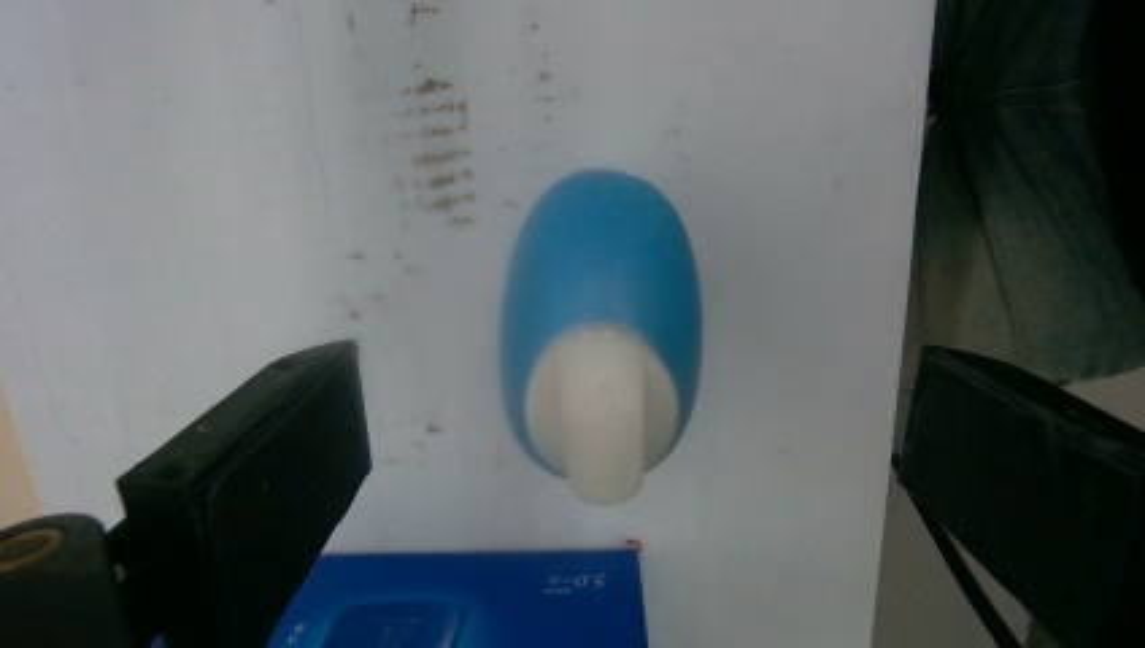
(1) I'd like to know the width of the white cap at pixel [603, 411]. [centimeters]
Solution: 3.3
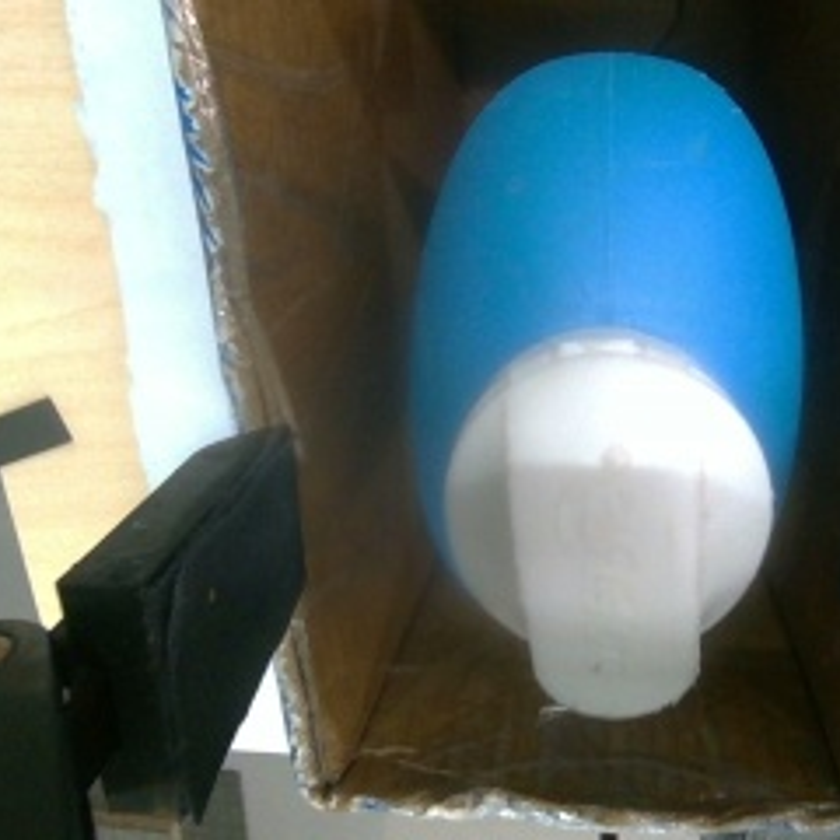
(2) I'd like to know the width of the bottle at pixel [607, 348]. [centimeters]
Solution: 4.9
